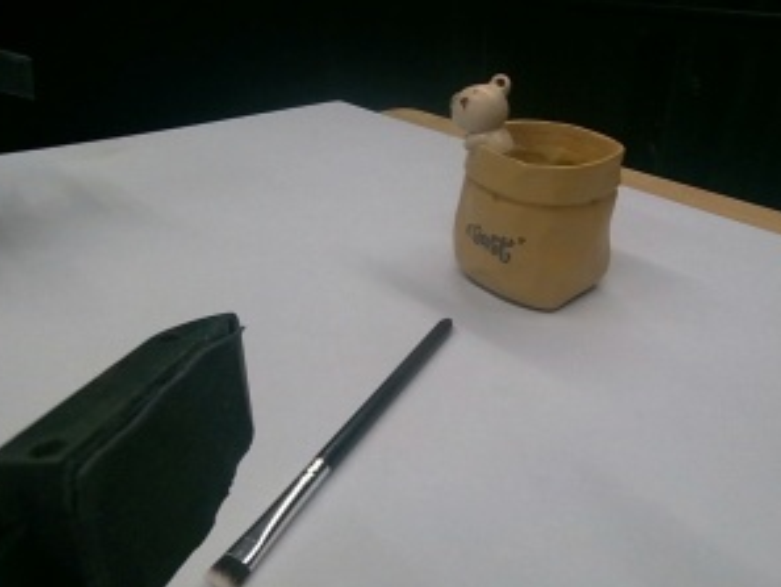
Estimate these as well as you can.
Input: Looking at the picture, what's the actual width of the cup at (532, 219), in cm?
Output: Roughly 7.6 centimetres.
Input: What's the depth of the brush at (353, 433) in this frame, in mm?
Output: 211 millimetres from the camera.
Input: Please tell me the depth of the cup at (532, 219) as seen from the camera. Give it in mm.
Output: 269 millimetres.
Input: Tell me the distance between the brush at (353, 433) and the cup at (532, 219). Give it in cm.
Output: They're about 12.6 centimetres apart.
